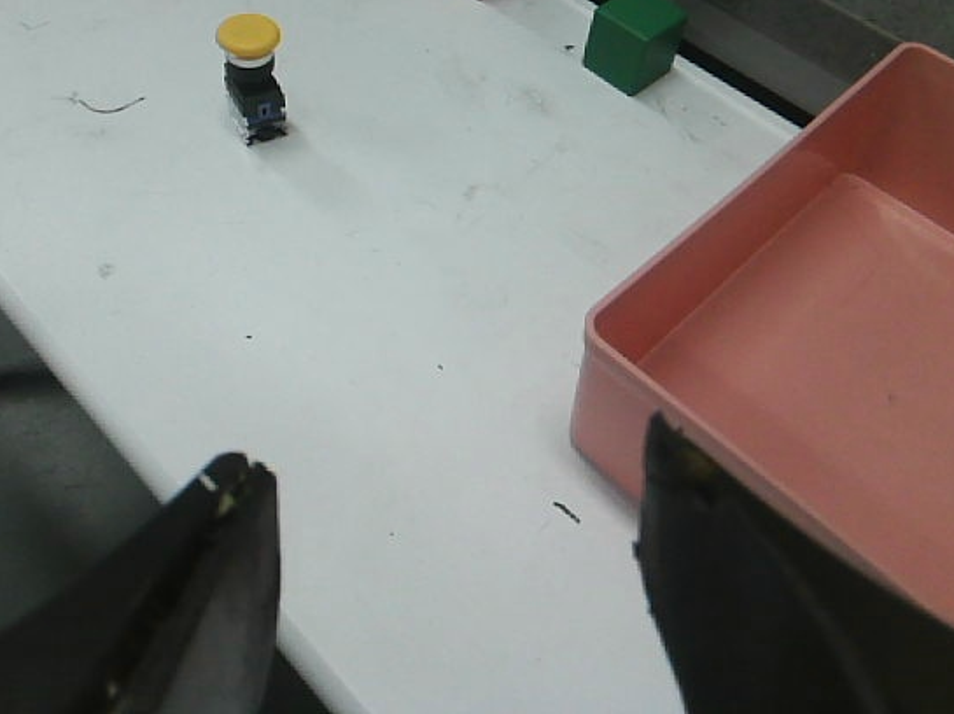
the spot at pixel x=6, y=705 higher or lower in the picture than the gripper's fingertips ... lower
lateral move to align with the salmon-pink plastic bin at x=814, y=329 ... right: 21.3 cm
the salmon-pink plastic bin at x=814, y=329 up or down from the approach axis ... down
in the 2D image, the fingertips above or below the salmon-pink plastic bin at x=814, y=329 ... below
